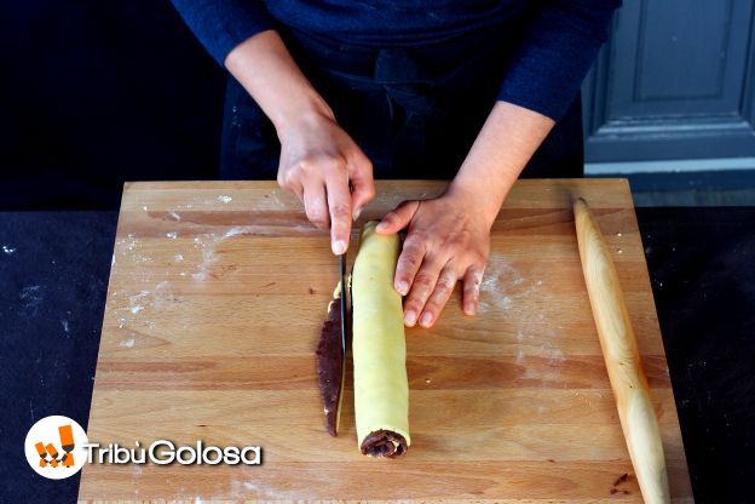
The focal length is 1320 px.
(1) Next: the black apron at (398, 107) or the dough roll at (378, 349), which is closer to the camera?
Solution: dough roll
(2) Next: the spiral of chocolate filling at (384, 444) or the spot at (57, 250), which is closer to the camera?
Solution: spiral of chocolate filling at (384, 444)
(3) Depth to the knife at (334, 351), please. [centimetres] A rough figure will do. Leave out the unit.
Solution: 139
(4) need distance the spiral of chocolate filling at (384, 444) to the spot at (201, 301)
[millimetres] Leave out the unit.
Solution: 280
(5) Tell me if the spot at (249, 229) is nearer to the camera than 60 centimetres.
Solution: no
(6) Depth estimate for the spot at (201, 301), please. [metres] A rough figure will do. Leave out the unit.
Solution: 1.44
